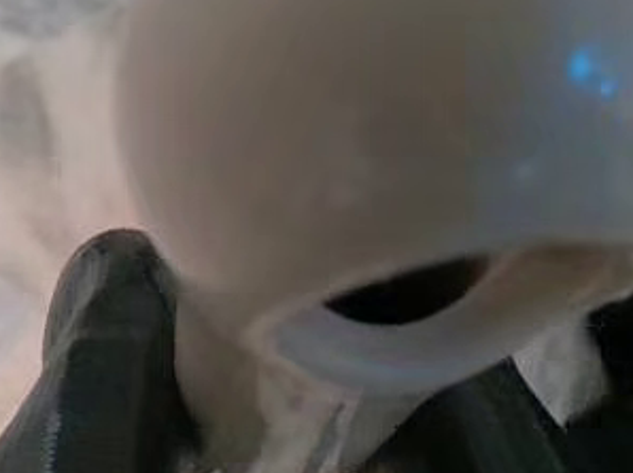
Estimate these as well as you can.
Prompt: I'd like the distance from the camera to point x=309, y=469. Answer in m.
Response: 0.079 m

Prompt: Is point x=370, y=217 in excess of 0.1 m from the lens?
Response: nope

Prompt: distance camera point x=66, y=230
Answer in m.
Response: 0.847 m

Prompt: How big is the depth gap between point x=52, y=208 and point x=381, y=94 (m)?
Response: 0.782 m

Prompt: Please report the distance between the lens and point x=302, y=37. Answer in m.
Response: 0.068 m

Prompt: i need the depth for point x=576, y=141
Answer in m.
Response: 0.068 m

